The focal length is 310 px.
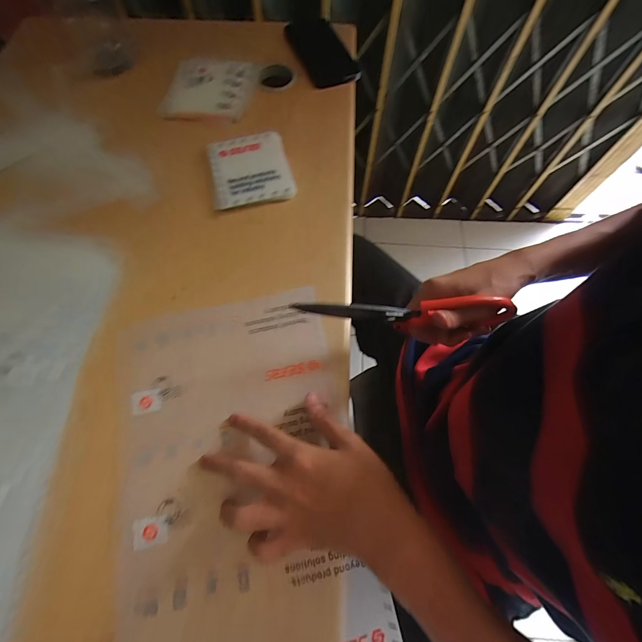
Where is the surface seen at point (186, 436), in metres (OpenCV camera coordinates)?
(-0.126, 0.108, 0.294)

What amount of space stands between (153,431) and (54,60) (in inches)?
21.86

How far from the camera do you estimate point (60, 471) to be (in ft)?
0.918

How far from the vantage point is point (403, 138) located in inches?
39.66

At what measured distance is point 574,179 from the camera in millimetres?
1123

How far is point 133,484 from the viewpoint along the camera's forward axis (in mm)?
278

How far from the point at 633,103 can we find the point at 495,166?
35.3 cm

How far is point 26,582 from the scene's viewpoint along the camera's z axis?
0.820 feet

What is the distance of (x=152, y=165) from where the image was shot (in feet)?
1.357

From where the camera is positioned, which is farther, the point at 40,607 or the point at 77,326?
the point at 77,326

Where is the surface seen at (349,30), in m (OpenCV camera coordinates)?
(0.049, -0.502, 0.540)

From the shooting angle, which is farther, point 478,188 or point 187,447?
point 478,188

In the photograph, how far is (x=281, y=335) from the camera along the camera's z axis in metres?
0.330

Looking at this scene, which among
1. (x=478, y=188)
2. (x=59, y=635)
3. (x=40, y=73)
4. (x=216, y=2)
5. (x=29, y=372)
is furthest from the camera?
(x=478, y=188)

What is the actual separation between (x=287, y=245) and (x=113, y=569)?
343 millimetres

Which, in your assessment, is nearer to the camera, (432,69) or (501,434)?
(501,434)

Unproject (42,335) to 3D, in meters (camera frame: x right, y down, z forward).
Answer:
(-0.289, 0.015, 0.325)

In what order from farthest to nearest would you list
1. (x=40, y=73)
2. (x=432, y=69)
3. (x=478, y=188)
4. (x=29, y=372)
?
(x=478, y=188)
(x=432, y=69)
(x=40, y=73)
(x=29, y=372)

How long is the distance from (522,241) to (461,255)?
276 mm

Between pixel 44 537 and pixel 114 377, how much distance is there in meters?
0.137

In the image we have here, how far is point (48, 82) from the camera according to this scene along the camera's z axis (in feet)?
1.484

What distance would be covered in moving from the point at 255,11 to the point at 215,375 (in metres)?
0.902

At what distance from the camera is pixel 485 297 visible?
27.6 centimetres
